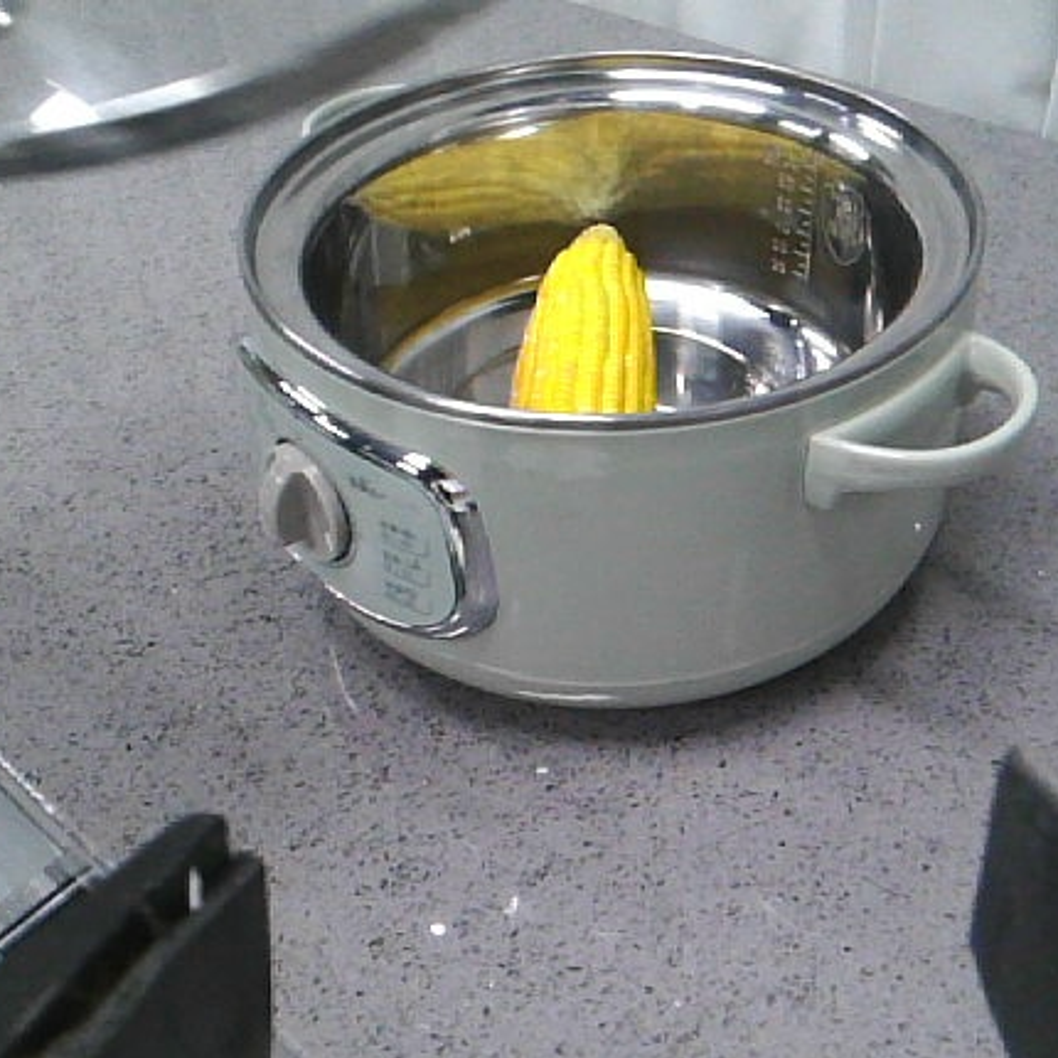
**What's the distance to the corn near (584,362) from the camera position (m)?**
0.414 metres

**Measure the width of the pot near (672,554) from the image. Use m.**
0.216 metres

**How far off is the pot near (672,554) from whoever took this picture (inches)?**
13.4 inches

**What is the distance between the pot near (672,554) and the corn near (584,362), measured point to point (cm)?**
10.1 centimetres

